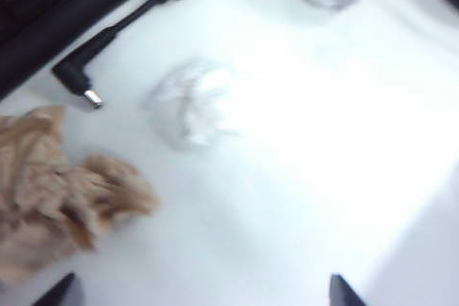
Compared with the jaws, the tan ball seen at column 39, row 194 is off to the left.
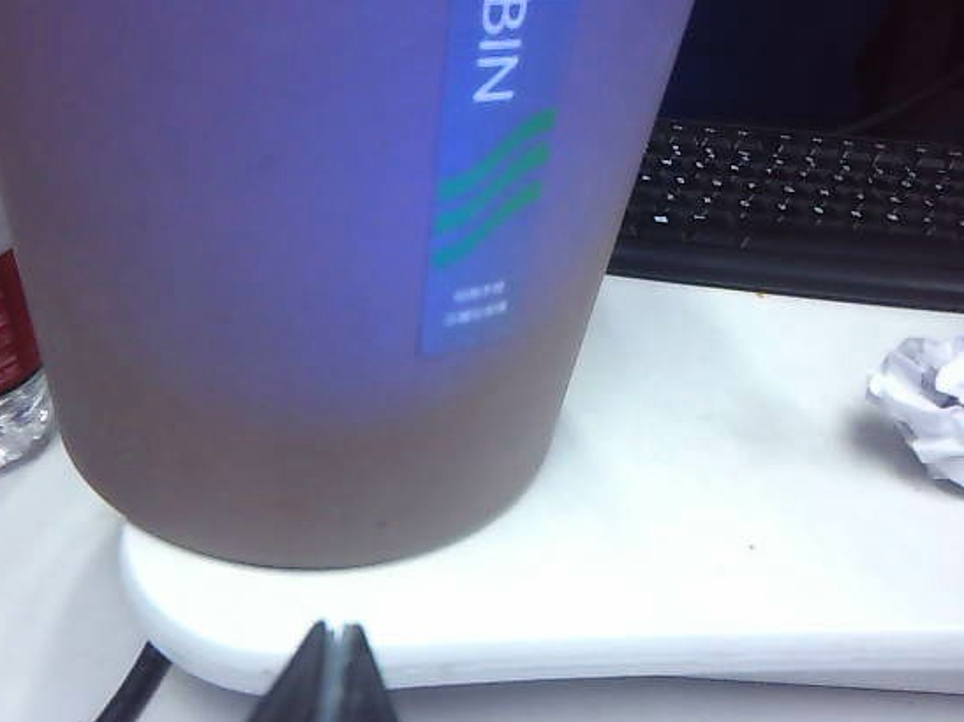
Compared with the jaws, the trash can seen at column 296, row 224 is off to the left.
